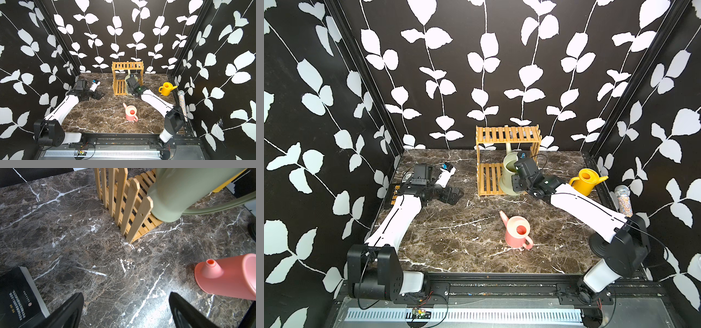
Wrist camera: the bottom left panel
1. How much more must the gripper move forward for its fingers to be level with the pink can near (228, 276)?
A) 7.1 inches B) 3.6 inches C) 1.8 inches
B) 3.6 inches
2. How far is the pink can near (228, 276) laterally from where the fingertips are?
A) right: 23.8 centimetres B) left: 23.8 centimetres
A) right: 23.8 centimetres
